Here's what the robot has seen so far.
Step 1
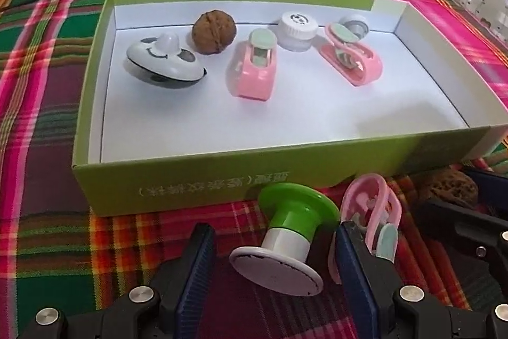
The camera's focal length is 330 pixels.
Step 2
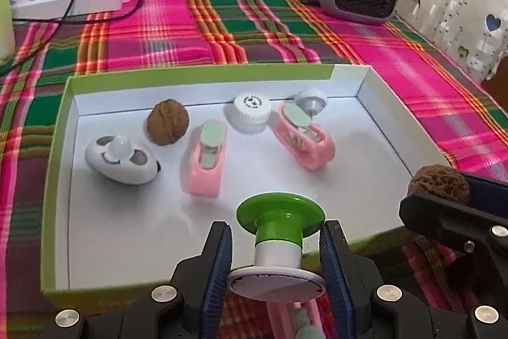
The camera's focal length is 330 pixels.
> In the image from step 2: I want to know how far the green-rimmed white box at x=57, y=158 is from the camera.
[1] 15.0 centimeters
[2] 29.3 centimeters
1
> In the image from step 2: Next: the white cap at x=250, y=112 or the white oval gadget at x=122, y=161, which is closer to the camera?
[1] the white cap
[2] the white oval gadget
2
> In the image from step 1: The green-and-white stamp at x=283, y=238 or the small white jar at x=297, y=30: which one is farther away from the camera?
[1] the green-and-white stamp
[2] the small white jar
2
